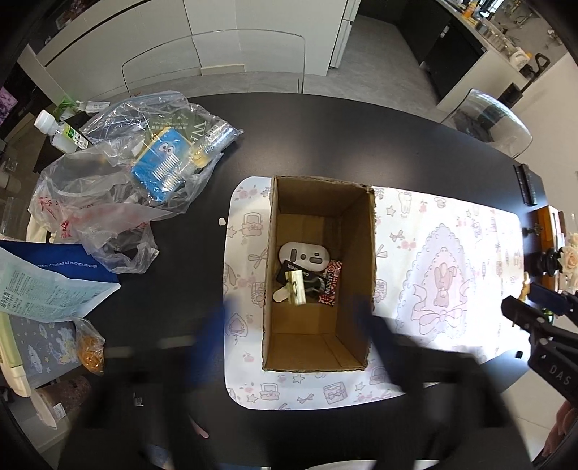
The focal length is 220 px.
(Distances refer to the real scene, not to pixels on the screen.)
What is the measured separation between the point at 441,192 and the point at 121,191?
62.4 centimetres

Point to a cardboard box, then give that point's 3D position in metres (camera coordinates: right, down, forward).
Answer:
(319, 188), at (0.028, -0.054, 0.236)

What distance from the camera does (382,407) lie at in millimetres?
311

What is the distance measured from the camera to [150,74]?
110.4cm

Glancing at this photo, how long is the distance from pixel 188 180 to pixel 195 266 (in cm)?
13.7

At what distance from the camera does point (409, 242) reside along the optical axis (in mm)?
360

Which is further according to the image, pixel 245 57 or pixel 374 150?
pixel 245 57

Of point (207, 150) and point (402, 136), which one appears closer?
point (207, 150)

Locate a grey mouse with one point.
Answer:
(304, 255)

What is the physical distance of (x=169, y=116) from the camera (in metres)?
0.331

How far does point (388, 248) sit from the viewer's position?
35.5 cm

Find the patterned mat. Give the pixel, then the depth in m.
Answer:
(444,259), 0.362 m

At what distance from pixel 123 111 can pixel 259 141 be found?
277 millimetres

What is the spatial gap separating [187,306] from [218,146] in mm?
267

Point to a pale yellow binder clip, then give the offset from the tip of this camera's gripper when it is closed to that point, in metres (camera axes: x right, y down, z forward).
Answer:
[296, 292], offset (0.004, 0.037, 0.165)

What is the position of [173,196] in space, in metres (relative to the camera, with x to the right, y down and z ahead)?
(-0.195, -0.068, 0.317)

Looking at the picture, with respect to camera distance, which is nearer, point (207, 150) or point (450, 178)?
point (207, 150)

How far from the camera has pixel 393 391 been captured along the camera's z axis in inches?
12.49

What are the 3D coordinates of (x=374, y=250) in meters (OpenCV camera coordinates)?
(0.081, 0.011, 0.214)

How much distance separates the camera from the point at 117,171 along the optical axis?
0.980 feet

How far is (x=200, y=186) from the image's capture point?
31.9 cm

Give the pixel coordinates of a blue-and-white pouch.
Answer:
[43,286]

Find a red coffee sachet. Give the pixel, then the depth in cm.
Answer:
(331, 286), 32.0 cm
